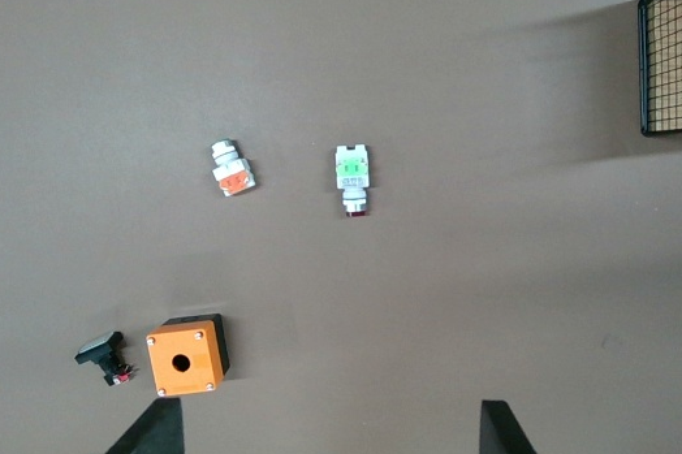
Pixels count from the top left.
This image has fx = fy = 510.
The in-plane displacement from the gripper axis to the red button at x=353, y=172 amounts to 2mm to the left and 101mm up.
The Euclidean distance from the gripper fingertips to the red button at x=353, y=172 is 443mm.
